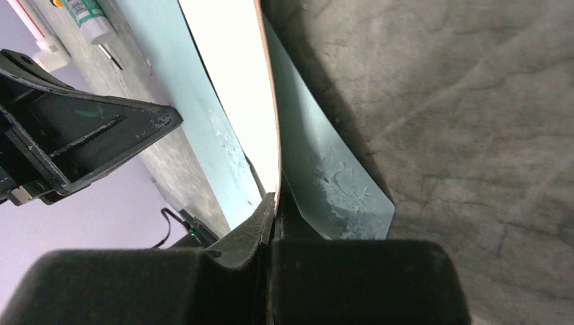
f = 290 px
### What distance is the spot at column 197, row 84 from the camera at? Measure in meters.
around 0.150 m

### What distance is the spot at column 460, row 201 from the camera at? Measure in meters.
around 0.073 m

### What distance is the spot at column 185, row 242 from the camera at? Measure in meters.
around 0.502 m

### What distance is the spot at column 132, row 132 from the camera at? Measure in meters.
around 0.194 m

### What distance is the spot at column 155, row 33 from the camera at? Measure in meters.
around 0.160 m

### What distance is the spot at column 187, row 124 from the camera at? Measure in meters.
around 0.205 m

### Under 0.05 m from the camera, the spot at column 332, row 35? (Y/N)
N

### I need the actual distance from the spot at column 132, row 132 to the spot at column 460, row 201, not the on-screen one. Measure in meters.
around 0.194 m

